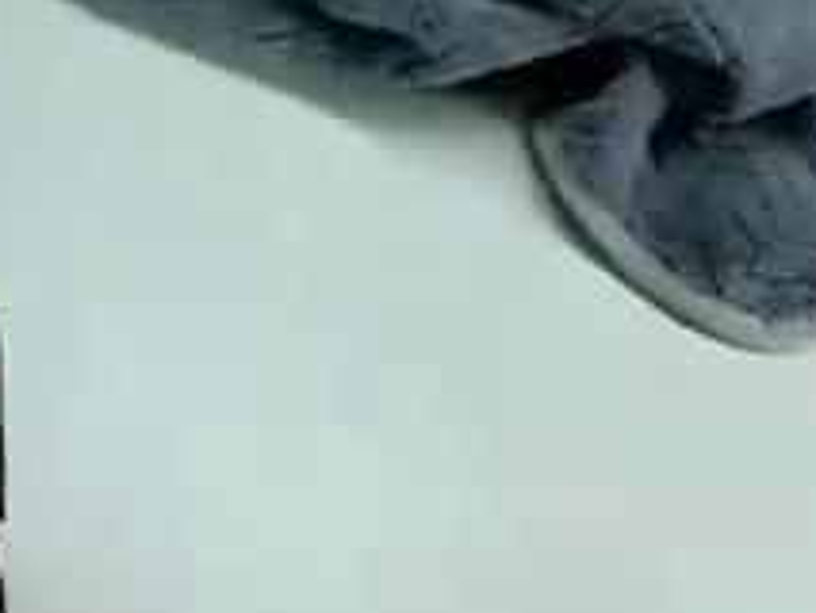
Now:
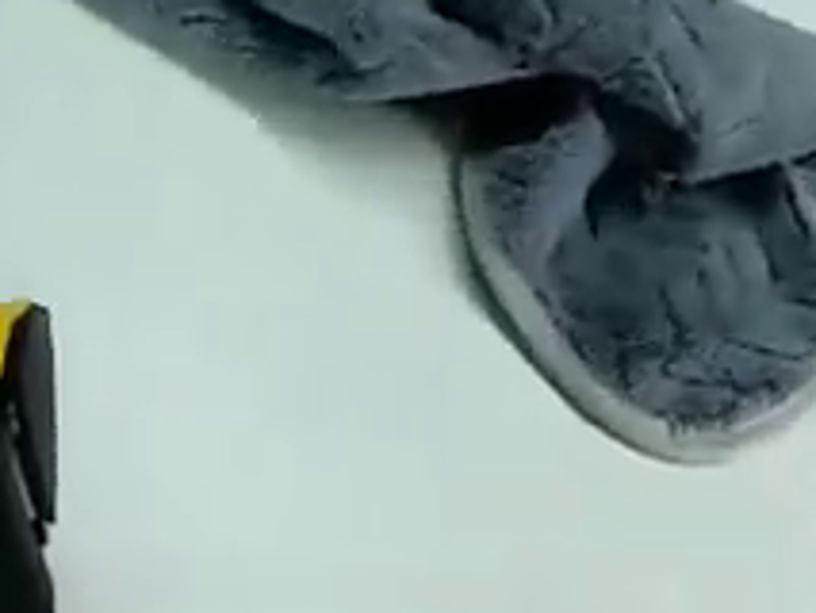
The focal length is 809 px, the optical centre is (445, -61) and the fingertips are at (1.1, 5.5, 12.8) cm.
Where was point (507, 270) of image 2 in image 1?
[594, 207]
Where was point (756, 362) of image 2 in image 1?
out of view
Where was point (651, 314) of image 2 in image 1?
[726, 230]
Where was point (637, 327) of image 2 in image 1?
[719, 240]
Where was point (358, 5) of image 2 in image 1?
out of view
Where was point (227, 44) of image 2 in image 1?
[303, 54]
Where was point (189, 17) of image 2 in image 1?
[265, 34]
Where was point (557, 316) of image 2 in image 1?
[645, 240]
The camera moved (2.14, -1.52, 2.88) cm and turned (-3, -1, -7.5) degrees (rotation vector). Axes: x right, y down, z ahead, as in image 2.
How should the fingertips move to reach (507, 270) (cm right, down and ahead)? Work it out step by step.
Same point in image 1: (594, 207)
Lens distortion: large, but it has little effect on this depth
Without the rotation = (594, 207) rotated by (3, 1, 7.5) degrees = (573, 179)
Disparity in y = 179 − 270 = -91 px
Pixels from centre = 179 − (-61) = 240 px
Depth = (focal length × move down − pixels from centre × move ahead) ÷ disparity = (809 × (-1.52) − 240 × 2.88) ÷ (-91) = (-1229.68 − 691.2) ÷ (-91) = -1920.88 ÷ (-91) = 21.1 cm
Right of the camera ≈ 1.7 cm
Down from the camera ≈ 9.2 cm
Offset = (right, down, depth) − fingertips = (1.7, 9.2, 21.1) − (1.1, 5.5, 12.8) = (0.6, 3.7, 8.3) cm
Between the fingers? no
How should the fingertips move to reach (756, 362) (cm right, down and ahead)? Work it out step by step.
Same point in image 1: out of view, so can't triangulate
Depth by eye ≈ 19.1 cm
Right of the camera ≈ 8.6 cm
Down from the camera ≈ 11.8 cm
Offset = (right, down, depth) − fingertips = (8.6, 11.8, 19.1) − (1.1, 5.5, 12.8) = (7.5, 6.3, 6.3) cm
Between the fingers? no
